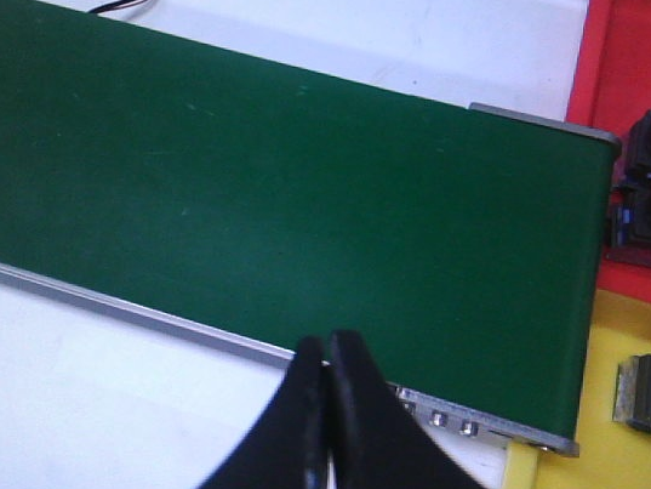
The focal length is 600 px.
Measured from the camera, the farther of the spot at pixel (x=286, y=121) and the spot at pixel (x=420, y=402) is the spot at pixel (x=286, y=121).
The spot at pixel (x=279, y=299) sits 281 mm from the camera.
In this image, the depth of the spot at pixel (x=9, y=299) is roughly 357 mm.
In the real scene, the spot at pixel (x=228, y=237) and the spot at pixel (x=286, y=121) are separated by 69 mm, point to point.
Seen from the camera, the spot at pixel (x=101, y=236) lies at a depth of 292 mm.
